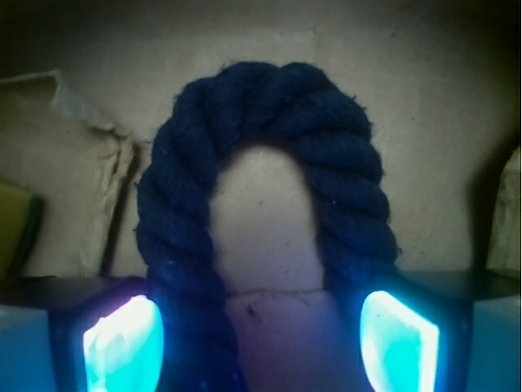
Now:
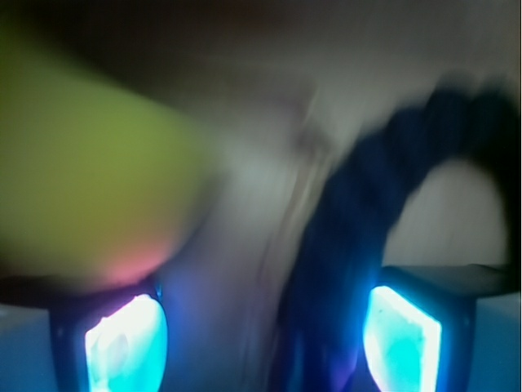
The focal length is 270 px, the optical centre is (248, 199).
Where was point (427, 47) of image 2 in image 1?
[224, 21]
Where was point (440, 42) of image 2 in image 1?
[236, 12]
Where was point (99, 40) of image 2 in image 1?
out of view
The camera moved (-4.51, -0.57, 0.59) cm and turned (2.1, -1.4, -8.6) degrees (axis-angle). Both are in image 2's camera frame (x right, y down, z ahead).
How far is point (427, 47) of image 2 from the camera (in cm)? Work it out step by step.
Same point in image 1: (224, 21)
Lens distortion: too large to triangulate
Depth ≈ 6.6 cm
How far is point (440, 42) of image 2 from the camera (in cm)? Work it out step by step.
Same point in image 1: (236, 12)
Lens distortion: too large to triangulate
Depth ≈ 6.5 cm
